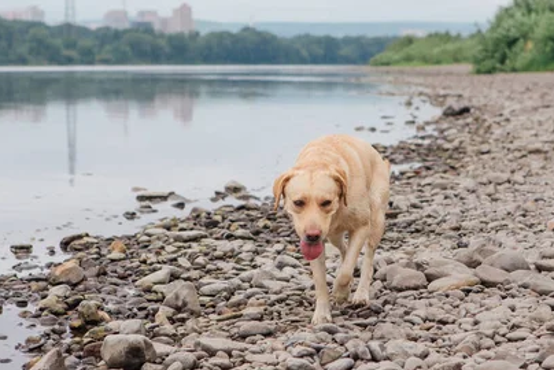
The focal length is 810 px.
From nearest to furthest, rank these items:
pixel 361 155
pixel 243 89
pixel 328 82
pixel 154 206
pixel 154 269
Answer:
pixel 361 155 < pixel 154 269 < pixel 154 206 < pixel 243 89 < pixel 328 82

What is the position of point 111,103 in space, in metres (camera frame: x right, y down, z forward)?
(-7.90, -3.90, 39.36)

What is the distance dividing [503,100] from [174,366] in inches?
1020

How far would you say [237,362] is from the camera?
229 inches

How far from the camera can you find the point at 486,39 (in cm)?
5341

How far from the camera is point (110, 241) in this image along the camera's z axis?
34.3ft

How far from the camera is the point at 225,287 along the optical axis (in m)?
7.89

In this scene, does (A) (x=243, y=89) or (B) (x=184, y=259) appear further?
(A) (x=243, y=89)

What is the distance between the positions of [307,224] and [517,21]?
1890 inches

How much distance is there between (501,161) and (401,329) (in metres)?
10.2

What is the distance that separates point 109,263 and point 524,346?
17.3 feet

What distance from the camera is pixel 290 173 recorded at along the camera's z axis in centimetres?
635

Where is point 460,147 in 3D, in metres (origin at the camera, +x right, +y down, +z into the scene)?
(4.12, -0.85, 18.15)

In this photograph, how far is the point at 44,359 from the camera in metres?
5.86

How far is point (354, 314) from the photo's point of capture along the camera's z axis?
6786mm

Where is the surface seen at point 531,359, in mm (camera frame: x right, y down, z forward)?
(1635, 1123, 5126)

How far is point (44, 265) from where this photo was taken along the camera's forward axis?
30.9 ft

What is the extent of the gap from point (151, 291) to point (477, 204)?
529 centimetres

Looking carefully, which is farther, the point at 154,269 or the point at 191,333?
the point at 154,269

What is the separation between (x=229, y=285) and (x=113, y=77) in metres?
70.3

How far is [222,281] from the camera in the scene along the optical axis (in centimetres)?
815

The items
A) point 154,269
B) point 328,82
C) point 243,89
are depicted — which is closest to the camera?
point 154,269
